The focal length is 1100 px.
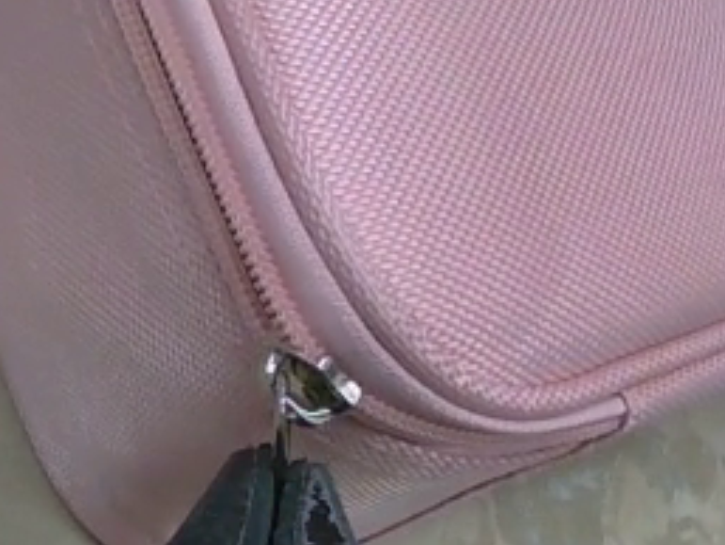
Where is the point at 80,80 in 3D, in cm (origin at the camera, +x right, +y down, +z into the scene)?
(-4.2, -2.8, 16.3)

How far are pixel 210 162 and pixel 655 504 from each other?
19.2 centimetres

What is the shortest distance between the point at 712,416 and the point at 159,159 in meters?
0.219

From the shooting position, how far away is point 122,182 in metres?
0.159

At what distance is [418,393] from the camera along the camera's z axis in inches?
5.41

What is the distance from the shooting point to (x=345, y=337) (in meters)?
0.135

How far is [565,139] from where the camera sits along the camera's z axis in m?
0.170

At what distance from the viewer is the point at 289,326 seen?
0.450 ft

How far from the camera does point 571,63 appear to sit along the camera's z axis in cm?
18.0

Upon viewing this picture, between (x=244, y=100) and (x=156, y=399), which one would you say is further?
(x=156, y=399)

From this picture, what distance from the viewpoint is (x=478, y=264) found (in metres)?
0.148

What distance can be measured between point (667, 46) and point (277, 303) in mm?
99

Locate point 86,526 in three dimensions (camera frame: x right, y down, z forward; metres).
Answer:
(-0.050, 0.046, 0.195)

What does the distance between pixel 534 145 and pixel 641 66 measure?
0.037 meters

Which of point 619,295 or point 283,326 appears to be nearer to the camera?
point 283,326

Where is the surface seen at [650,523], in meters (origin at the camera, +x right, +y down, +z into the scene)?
(0.075, 0.066, 0.286)

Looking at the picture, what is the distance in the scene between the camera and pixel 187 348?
0.155 meters

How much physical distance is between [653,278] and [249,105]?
0.222 ft

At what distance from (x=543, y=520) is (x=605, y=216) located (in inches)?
4.69

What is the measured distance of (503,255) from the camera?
0.497ft
